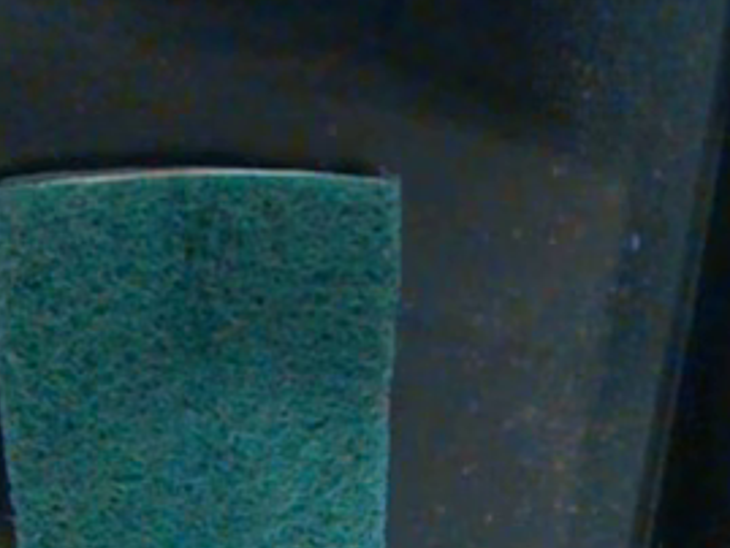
Q1. Farther one, the sponge at (194,443) or the small tray at (682,90)?
A1. small tray

Q2. Farther one, the spot at (492,443) or the spot at (115,402)?
A2. spot at (492,443)

Q3. Farther one, the spot at (611,291) or the spot at (234,58)?
A3. spot at (611,291)

Q4. Estimate the distance that separates the spot at (587,530) and the small tray at (682,90). In centimeters, please. Digits only.
A4. 8.5

Q5. For this image, determine the depth of the spot at (587,530). In centimeters, please. Digits only.
A5. 16.7

Q6. Depth of the spot at (535,497) from the viewer? In centimeters, please. Digits only.
A6. 16.3

Q7. What's the depth to the spot at (459,294)? In centimeters, please. Digits only.
A7. 15.7

